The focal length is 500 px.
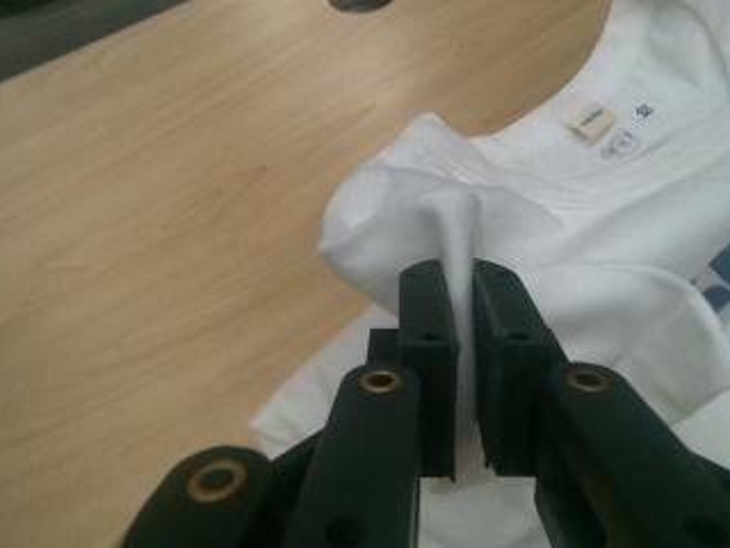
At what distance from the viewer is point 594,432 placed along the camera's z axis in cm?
5.8

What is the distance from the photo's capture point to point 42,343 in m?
0.23

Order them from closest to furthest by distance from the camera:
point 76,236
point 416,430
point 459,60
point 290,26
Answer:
point 416,430
point 76,236
point 459,60
point 290,26

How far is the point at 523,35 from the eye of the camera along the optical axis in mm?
299

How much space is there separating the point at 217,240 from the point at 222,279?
2.3 centimetres

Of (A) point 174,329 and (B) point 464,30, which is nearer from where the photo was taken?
(A) point 174,329

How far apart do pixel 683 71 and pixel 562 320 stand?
0.13 metres

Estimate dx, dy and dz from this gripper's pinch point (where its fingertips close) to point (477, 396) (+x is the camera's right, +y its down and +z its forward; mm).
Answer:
(2, 15, -23)

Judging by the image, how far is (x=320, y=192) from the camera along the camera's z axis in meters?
0.25

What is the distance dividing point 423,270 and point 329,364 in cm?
10.8

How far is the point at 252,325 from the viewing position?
219 millimetres

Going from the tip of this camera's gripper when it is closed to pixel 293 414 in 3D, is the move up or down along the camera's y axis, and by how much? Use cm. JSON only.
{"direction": "down", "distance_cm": 4.7}

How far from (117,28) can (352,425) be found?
1.74 meters

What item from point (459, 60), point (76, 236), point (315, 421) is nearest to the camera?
point (315, 421)

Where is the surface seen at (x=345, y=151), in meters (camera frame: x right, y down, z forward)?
(-0.010, -0.065, 0.267)

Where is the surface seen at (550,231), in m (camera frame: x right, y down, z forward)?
(0.054, -0.012, 0.140)

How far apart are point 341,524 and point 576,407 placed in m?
0.03

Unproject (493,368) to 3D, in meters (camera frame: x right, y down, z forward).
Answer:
(0.021, 0.015, 0.079)

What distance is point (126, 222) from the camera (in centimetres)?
26.1

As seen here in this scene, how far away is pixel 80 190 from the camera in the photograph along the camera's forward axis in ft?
0.92

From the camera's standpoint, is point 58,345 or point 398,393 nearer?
point 398,393

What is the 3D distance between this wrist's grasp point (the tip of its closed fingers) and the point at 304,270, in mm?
127

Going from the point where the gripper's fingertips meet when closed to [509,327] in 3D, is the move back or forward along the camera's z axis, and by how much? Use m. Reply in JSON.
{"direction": "back", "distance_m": 0.034}

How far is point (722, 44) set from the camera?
16.5 cm

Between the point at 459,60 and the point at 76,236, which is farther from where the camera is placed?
the point at 459,60

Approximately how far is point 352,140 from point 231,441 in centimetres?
16.3

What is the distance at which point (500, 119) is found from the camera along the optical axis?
0.26 metres
